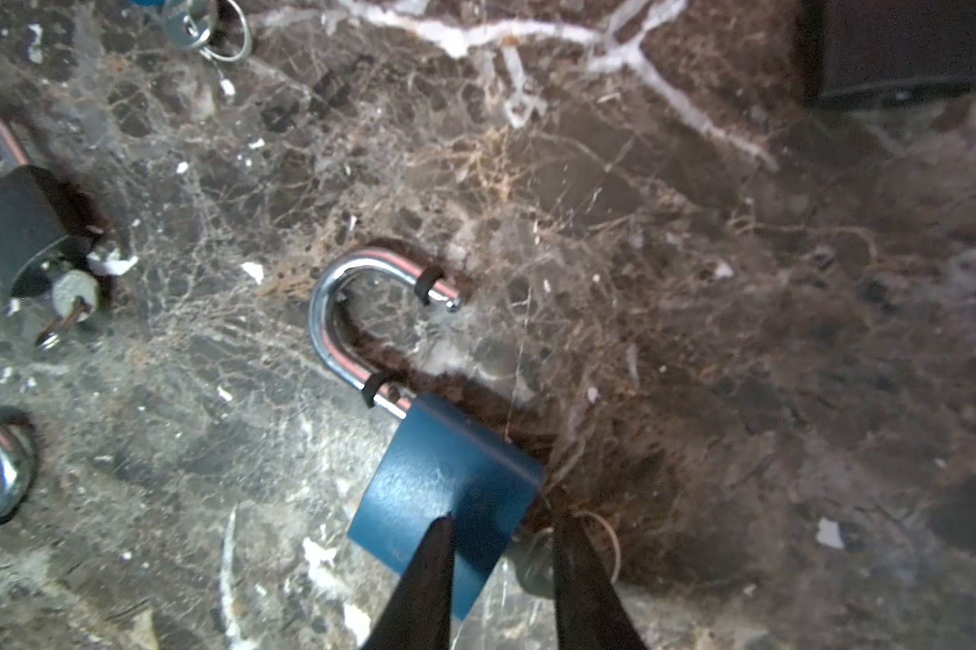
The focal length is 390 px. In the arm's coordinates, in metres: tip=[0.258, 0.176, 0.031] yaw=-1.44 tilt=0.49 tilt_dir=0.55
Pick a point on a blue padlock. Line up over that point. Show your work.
Blue padlock: pixel (448, 469)
Going straight down, the gripper lands at: (498, 530)
Error right in the image: about -0.012 m
Error up in the image: about 0.013 m
Image right, in the arm's axes = (cos(yaw), sin(yaw)) = (cos(-1.44), sin(-1.44)) = (0.130, -0.991)
Image up, in the arm's axes = (-sin(yaw), cos(yaw)) = (0.991, 0.130)
Move = error right * image right + error up * image up = -0.012 * (0.130, -0.991) + 0.013 * (0.991, 0.130) = (0.011, 0.014) m
Goal = tip + move = (0.258, 0.176) + (0.011, 0.014) = (0.269, 0.190) m
Length of the move = sqrt(0.011^2 + 0.014^2) = 0.018 m
Lined up before the move (within 0.02 m)? 0.018 < 0.02, so yes
